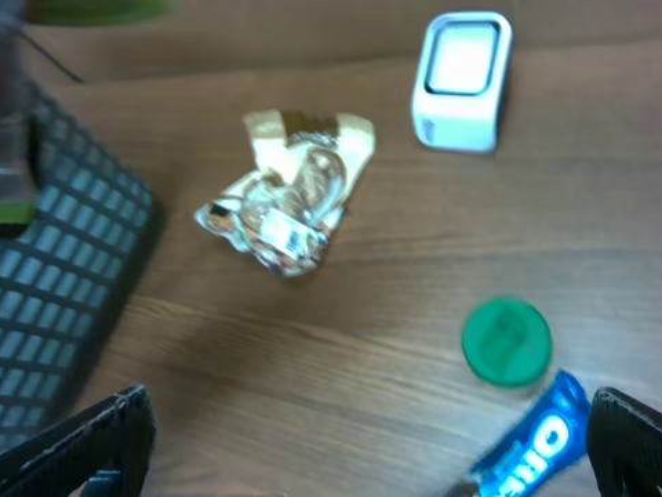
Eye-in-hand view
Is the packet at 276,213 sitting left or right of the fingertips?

That's left.

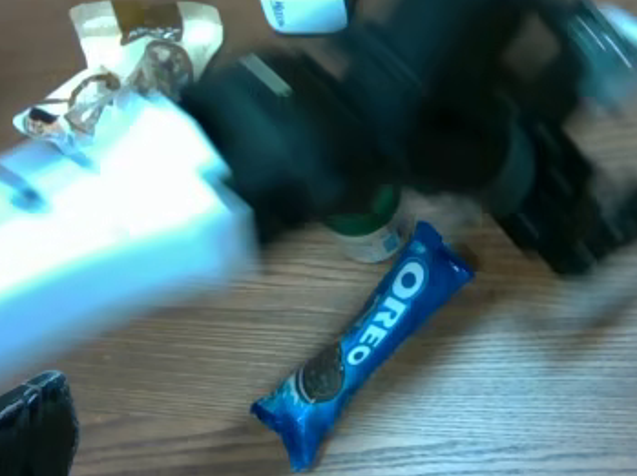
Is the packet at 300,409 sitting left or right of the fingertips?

That's left.

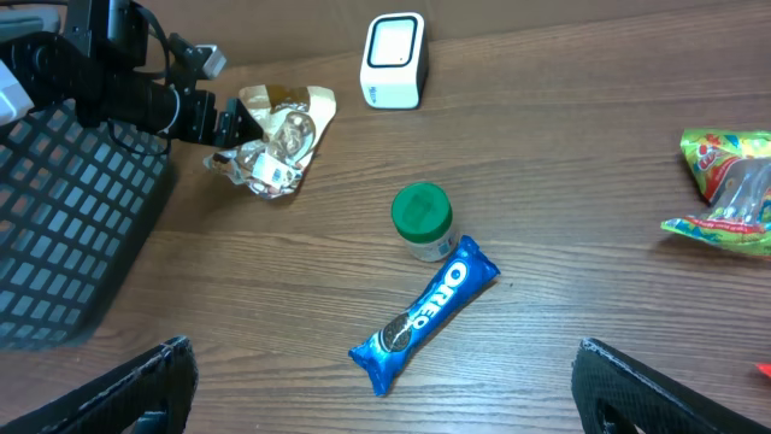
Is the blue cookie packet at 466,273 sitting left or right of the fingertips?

That's right.

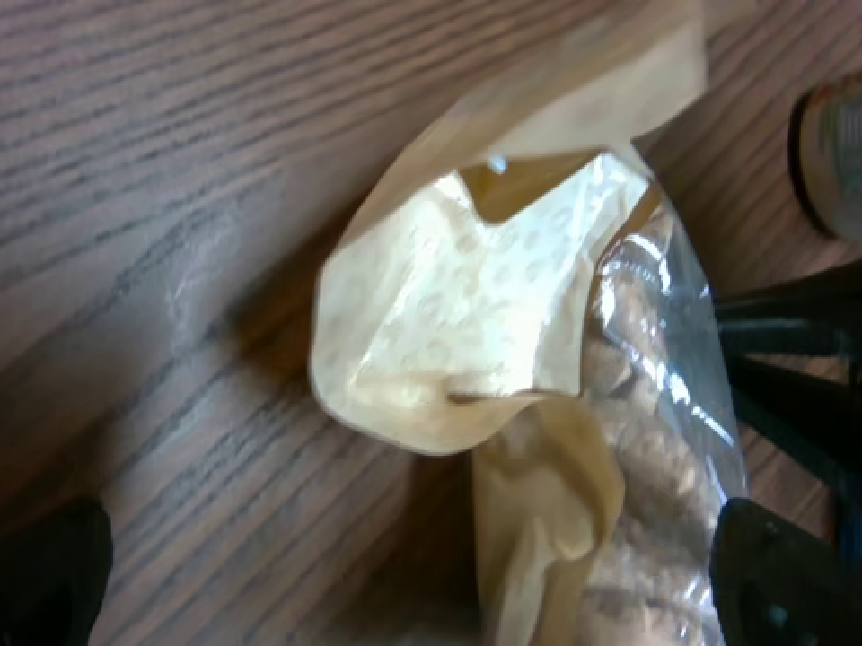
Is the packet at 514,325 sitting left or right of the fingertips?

That's right.

